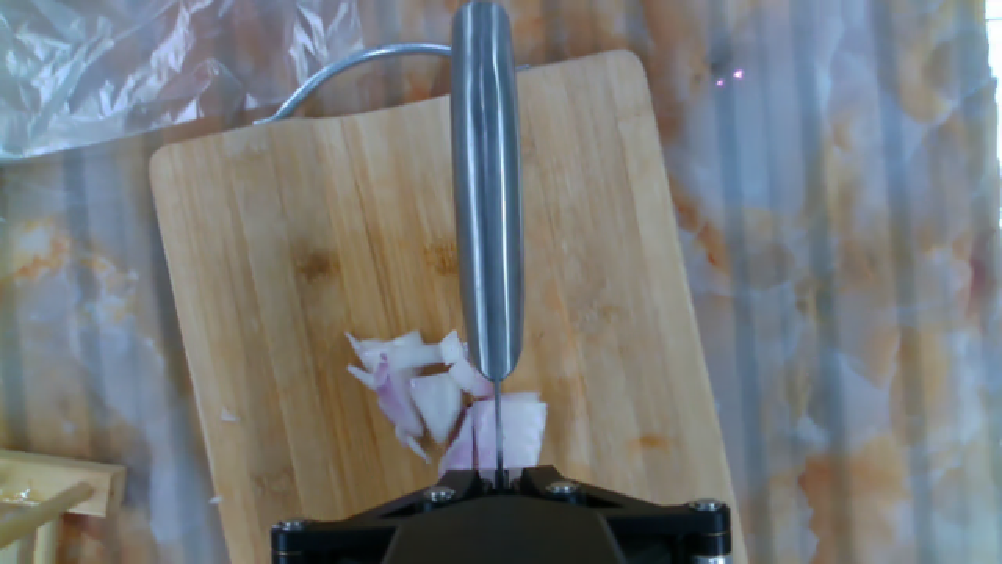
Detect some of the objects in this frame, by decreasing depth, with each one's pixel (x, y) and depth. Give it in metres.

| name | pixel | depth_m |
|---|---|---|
| light wooden object | [49, 488] | 0.332 |
| wooden cutting board | [282, 240] | 0.330 |
| chopped onion piece | [473, 383] | 0.324 |
| chopped onion piece | [523, 417] | 0.322 |
| chopped onion piece | [453, 351] | 0.321 |
| chopped onion piece | [461, 453] | 0.321 |
| chopped onion piece | [437, 400] | 0.320 |
| chopped onion piece | [407, 357] | 0.318 |
| chopped onion piece | [395, 400] | 0.317 |

